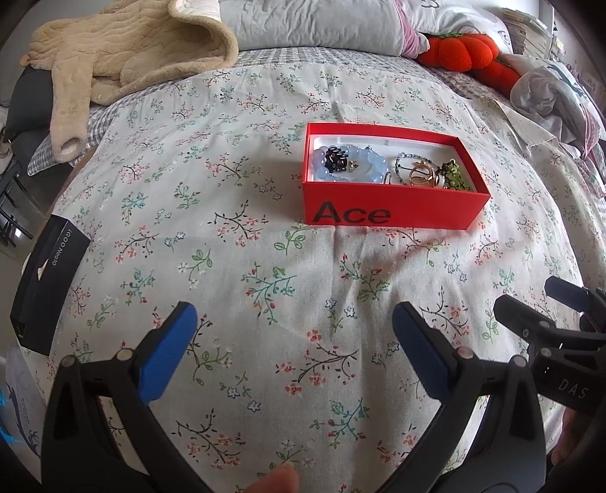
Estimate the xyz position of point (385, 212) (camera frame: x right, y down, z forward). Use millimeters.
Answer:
(82, -23, 196)

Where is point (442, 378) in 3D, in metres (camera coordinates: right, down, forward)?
(0.051, 0.047, 0.056)

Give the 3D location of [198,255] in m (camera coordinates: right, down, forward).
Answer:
(-0.088, 0.016, 0.205)

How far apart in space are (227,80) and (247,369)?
19.07 inches

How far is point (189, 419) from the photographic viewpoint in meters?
0.124

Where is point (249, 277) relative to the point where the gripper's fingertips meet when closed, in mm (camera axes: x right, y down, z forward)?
(-36, -2, 64)

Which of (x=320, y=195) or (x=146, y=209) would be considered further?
(x=146, y=209)

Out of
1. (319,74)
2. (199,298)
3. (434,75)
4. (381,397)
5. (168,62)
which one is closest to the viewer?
(381,397)

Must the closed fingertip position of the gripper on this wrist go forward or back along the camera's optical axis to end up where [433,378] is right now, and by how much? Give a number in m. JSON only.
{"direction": "back", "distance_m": 0.069}

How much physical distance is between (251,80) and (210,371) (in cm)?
47.2

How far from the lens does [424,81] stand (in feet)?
1.198

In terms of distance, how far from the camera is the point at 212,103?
0.390m

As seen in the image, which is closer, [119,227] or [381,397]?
[381,397]

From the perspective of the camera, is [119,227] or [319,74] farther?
[319,74]

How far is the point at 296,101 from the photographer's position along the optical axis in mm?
367

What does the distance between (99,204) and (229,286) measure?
0.255m

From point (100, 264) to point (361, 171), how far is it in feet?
0.981

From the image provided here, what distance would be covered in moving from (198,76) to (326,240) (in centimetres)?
44.0

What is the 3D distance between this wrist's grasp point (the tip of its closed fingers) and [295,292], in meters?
0.057

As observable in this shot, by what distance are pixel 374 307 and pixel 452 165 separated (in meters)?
0.157

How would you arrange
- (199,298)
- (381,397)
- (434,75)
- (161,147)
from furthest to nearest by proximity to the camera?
(434,75) > (161,147) > (199,298) > (381,397)

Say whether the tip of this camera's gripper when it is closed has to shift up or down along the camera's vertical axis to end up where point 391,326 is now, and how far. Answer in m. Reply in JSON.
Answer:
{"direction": "down", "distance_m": 0.033}

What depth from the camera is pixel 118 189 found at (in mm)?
262

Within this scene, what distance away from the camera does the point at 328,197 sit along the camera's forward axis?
0.613 feet

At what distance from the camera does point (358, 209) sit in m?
0.195

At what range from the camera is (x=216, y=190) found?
24.8 centimetres

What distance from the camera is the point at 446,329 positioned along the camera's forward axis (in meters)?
0.152
